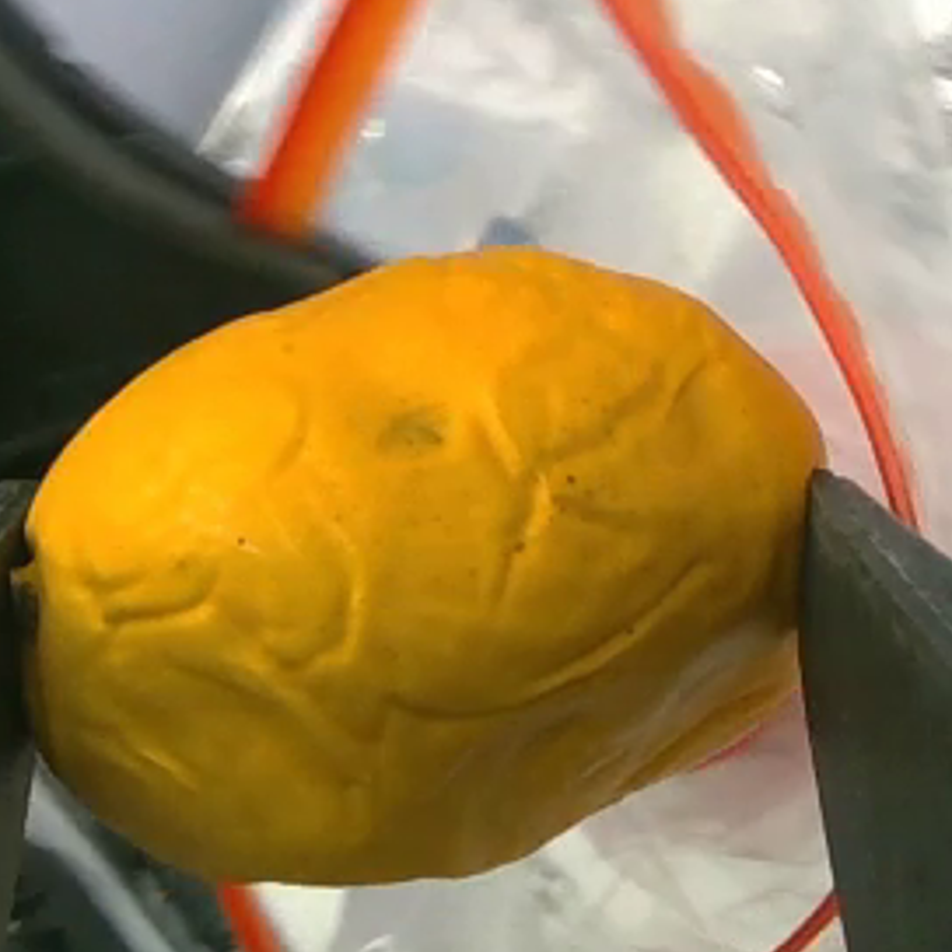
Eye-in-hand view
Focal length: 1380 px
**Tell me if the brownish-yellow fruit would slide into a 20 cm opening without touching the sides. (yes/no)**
yes

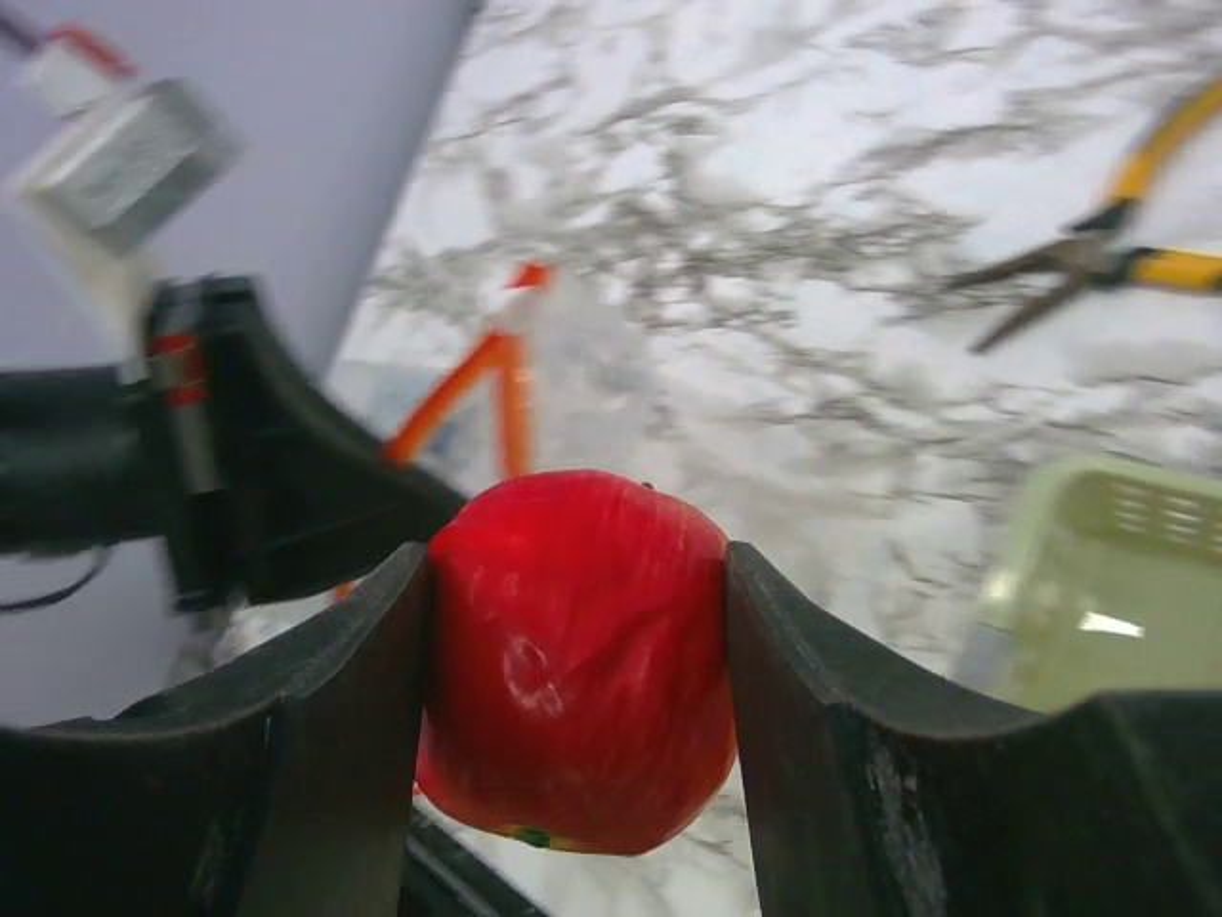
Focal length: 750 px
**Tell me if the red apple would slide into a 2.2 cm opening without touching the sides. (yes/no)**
no

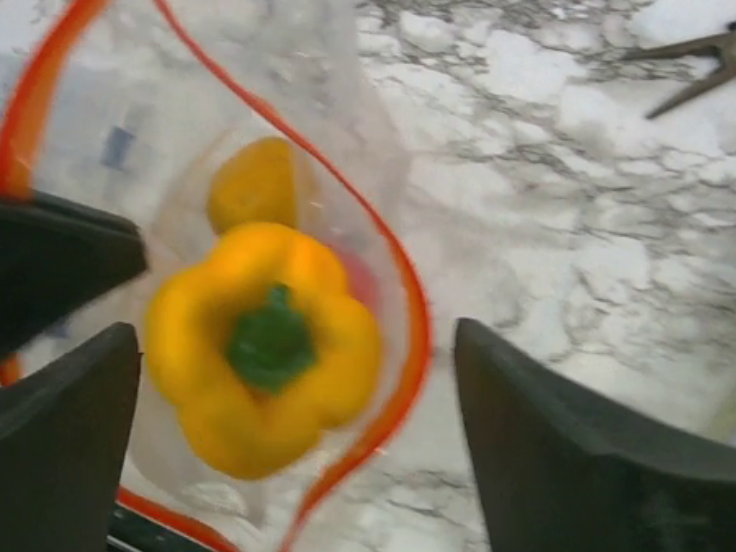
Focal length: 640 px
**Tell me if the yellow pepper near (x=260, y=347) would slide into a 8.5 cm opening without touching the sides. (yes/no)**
yes

